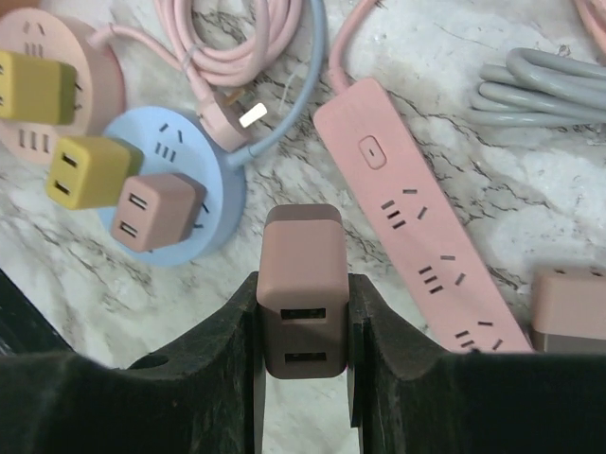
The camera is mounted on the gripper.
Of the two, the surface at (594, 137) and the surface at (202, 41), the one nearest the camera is the surface at (594, 137).
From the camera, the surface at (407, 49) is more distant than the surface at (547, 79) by 6.8 centimeters.
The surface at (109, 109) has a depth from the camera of 30.1 centimeters.
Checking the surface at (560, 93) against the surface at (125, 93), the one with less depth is the surface at (560, 93).
